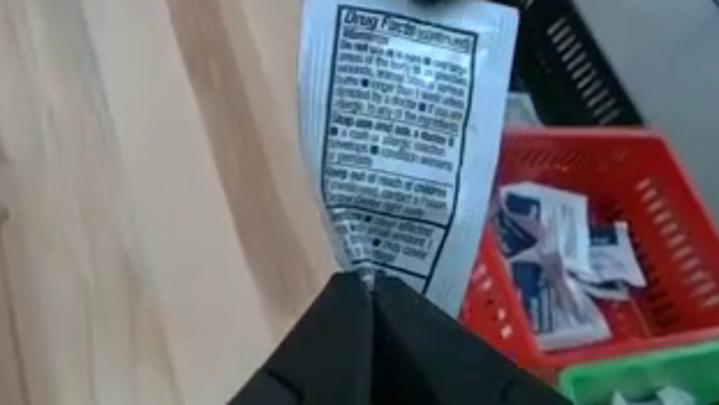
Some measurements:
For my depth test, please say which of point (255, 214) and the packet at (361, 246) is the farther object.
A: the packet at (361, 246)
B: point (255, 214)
B

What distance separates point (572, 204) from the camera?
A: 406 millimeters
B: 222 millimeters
A

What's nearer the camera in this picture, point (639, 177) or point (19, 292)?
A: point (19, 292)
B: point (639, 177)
A

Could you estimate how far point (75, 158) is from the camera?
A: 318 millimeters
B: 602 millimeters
A

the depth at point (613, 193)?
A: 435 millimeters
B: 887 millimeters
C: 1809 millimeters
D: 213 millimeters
A

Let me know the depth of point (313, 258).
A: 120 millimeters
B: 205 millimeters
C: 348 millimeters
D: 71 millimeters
C

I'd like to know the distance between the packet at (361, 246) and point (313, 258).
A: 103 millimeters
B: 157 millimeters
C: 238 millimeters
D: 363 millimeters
C

